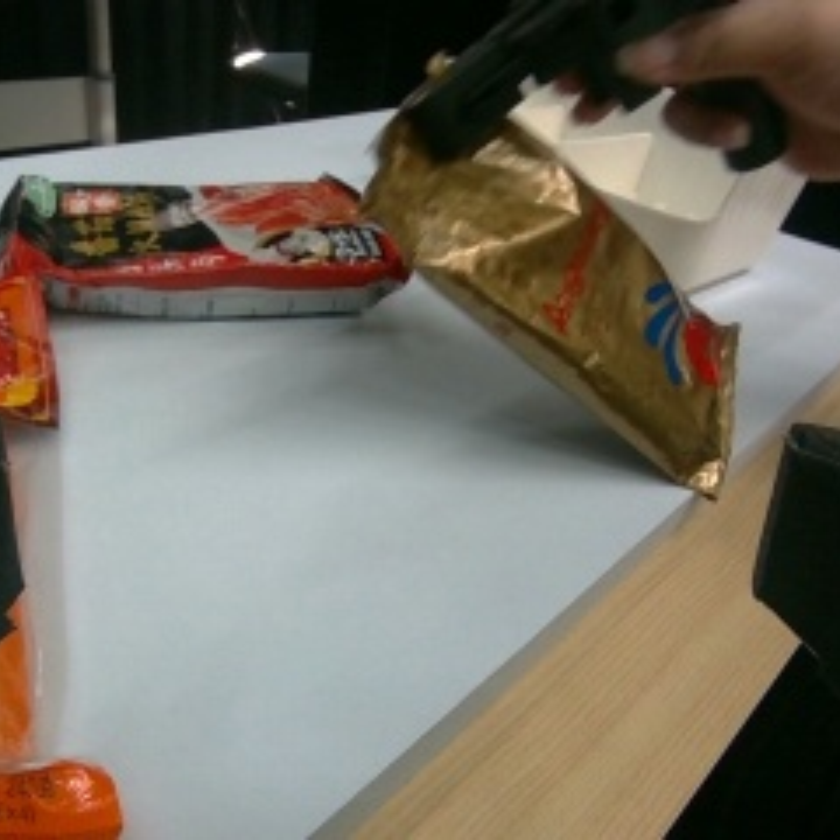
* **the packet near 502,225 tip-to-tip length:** 17.8 cm
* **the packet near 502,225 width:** 6.5 cm
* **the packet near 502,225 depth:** 26.5 cm
